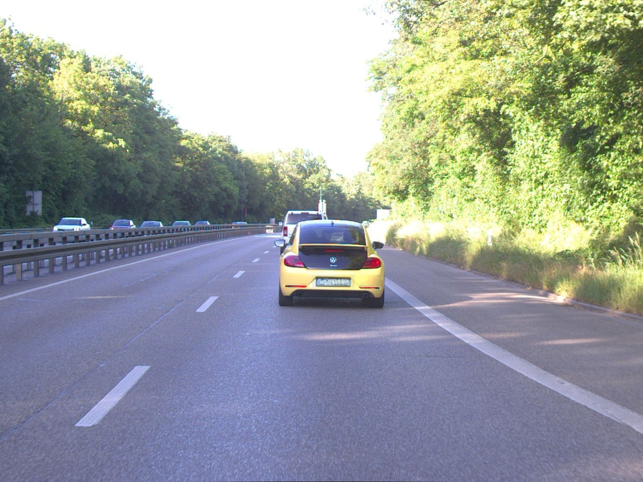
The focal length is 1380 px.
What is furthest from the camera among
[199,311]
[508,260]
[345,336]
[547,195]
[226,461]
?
[547,195]

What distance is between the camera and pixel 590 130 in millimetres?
39342

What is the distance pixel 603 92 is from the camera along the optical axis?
34.2 meters

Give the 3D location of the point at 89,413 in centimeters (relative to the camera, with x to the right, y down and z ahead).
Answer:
(-176, 130, 1044)

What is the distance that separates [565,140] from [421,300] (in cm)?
2172

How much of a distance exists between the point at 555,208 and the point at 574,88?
10623mm

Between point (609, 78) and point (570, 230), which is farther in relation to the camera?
point (570, 230)

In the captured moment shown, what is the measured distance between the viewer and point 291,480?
25.9 ft

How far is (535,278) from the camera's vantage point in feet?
107

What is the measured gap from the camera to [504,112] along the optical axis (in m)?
57.4

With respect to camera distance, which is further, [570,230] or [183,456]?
[570,230]

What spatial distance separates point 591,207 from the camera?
39.6 m

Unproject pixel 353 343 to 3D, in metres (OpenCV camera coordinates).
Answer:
(0.38, 1.22, 16.53)

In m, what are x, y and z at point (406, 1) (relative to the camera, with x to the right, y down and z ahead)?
(1.92, -5.36, 31.03)

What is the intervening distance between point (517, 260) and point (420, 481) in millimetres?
27690

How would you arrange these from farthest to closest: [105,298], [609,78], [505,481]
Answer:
[609,78], [105,298], [505,481]

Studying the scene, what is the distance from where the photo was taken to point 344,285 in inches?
857

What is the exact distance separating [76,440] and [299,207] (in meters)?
42.0

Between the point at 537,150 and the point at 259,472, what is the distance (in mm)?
40865

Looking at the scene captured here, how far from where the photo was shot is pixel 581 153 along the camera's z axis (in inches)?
1590

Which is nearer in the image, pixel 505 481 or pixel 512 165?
pixel 505 481

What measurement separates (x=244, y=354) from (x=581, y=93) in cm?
2395

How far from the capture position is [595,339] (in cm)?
1771
